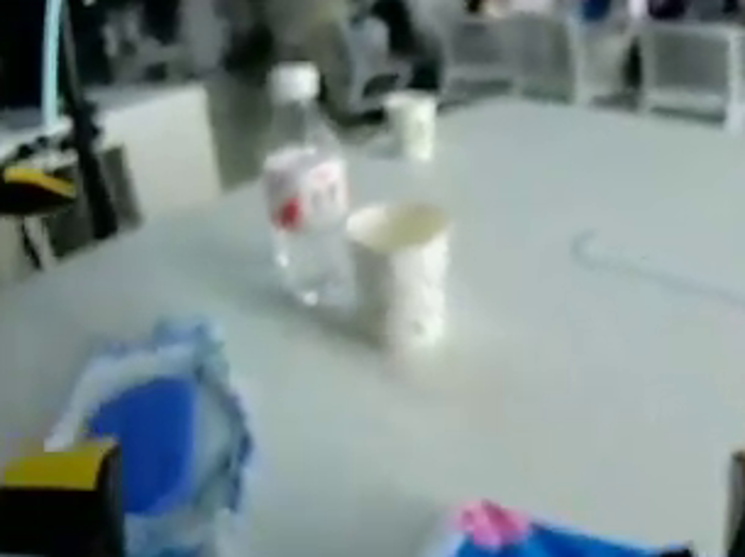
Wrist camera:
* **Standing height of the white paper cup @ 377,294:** 8.0 centimetres
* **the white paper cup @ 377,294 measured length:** 9.9 centimetres
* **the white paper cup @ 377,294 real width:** 5.5 centimetres
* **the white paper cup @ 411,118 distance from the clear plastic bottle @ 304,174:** 37.3 centimetres
